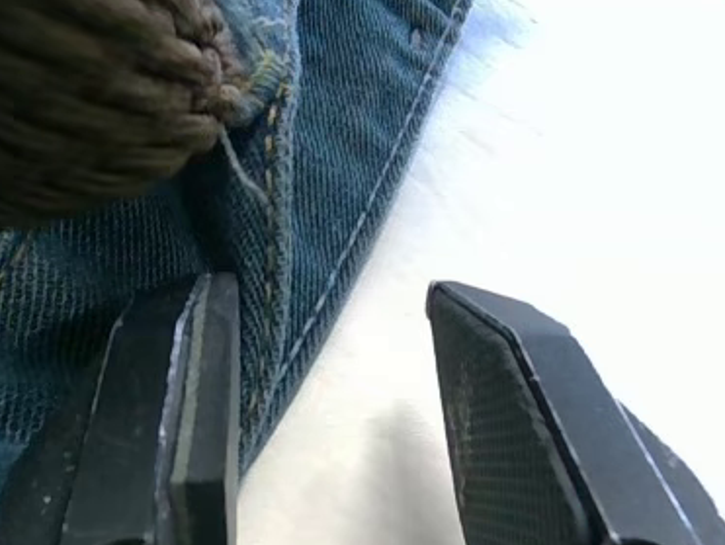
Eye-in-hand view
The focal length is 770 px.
What's farther from the viewpoint: pixel (571, 260) or pixel (339, 325)?
As for pixel (571, 260) and pixel (339, 325), the farther away is pixel (571, 260).
How far apart are pixel (571, 260) and pixel (190, 487) in real space, point to point (millimetres)?
The real-world distance between pixel (571, 260) and pixel (190, 487) is approximately 109 millimeters.
Tell me by how much pixel (327, 4) is farther from the camera than pixel (61, 491). I need it in millimetres.
Behind pixel (61, 491), at a greater camera distance, sits pixel (327, 4), by 84 millimeters.
Compute the depth of pixel (190, 487) in camera coordinates. I need it in millimetres.
Pixel (190, 487) has a depth from the camera of 60 millimeters.
